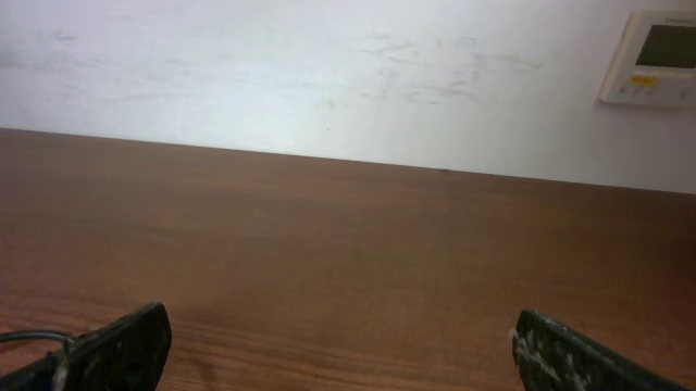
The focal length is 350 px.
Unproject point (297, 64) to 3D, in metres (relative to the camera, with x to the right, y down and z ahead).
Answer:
(-0.076, -0.210, 0.567)

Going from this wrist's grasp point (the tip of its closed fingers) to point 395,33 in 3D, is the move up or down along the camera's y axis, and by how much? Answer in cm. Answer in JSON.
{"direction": "up", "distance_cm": 27.9}

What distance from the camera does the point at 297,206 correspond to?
19.04 inches

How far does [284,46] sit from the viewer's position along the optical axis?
556 mm

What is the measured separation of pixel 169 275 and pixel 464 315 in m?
0.292

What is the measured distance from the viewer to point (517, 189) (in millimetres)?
571

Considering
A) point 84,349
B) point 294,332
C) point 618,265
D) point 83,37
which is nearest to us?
point 84,349

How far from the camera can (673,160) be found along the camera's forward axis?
1.873 feet

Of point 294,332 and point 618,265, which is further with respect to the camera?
point 618,265

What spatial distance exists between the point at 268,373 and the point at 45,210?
1.251 ft

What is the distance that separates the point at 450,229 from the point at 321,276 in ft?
0.621

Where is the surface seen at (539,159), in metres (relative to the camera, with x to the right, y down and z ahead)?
(0.330, -0.061, 0.595)

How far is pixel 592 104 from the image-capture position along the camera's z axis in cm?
54.5

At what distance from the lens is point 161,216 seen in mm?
444

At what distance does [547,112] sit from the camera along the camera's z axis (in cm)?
55.8

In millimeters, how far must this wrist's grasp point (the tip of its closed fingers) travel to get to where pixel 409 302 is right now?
263

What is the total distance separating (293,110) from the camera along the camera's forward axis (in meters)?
0.602

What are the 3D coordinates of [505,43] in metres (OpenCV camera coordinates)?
(0.237, -0.224, 0.519)

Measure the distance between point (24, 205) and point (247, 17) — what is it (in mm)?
399

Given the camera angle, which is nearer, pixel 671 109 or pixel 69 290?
pixel 69 290

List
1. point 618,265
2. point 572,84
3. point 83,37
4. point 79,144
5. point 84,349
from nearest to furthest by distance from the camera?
1. point 84,349
2. point 618,265
3. point 572,84
4. point 83,37
5. point 79,144

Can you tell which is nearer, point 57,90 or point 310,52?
point 310,52

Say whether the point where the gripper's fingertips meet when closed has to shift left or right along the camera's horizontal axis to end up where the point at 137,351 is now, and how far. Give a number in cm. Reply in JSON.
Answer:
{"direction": "left", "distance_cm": 4.7}

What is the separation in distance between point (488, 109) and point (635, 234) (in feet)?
0.878

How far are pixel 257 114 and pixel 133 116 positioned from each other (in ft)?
0.774

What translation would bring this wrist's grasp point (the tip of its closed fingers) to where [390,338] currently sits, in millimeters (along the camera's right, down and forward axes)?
(40, 89, 208)

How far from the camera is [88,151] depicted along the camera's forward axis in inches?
23.75
